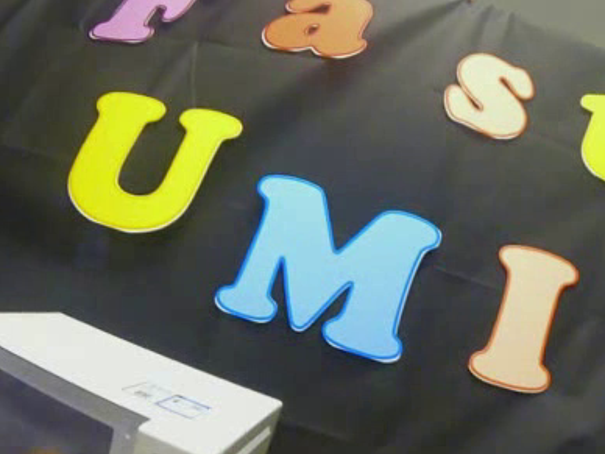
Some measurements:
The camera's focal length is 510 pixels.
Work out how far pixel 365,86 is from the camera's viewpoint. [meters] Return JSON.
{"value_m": 0.969}
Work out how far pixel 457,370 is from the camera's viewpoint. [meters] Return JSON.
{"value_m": 0.784}
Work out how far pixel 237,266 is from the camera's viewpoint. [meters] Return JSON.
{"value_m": 0.890}
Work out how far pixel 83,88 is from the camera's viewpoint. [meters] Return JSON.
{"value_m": 1.042}
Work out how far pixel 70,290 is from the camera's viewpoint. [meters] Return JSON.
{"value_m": 0.925}
